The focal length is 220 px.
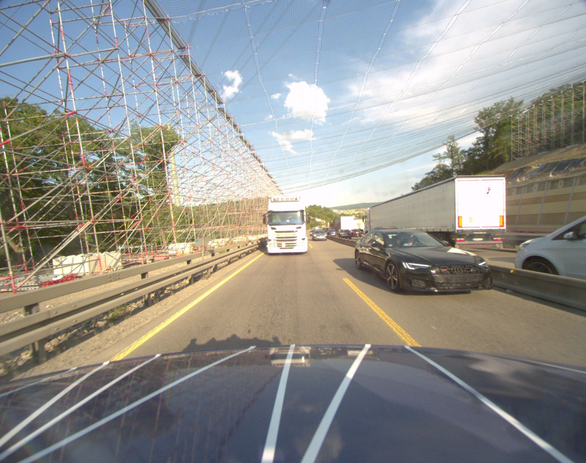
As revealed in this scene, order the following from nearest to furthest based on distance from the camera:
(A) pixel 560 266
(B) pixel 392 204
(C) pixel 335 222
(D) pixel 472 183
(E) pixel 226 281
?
(A) pixel 560 266
(E) pixel 226 281
(D) pixel 472 183
(B) pixel 392 204
(C) pixel 335 222

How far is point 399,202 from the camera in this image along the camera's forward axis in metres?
18.1

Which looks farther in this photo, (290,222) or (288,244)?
(290,222)

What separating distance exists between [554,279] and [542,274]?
24 cm

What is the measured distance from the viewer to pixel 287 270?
30.6 feet

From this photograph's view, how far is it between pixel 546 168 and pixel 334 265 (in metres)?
84.3

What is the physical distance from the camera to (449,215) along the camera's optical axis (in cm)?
1221

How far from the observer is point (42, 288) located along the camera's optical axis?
7.04 m

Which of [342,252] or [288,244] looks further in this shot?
[342,252]

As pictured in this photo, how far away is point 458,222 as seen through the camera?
11.4 m

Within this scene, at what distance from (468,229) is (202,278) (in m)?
13.1

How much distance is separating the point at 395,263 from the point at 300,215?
10.9 meters

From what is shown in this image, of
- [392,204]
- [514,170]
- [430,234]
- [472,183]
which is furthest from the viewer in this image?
[514,170]

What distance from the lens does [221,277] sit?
8.21 m

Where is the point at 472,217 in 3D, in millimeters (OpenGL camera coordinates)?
(9410, 712, -11629)

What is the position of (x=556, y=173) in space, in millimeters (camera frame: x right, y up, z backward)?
(58095, 12769, -49119)

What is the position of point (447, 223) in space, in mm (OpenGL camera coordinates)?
(8612, 430, -12362)

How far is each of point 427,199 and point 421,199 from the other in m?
0.61

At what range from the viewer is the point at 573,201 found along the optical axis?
4362cm

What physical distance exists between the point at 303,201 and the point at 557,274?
13.6 metres

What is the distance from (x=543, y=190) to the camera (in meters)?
49.6

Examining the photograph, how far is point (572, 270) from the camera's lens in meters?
4.39

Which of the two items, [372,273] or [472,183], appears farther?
[472,183]
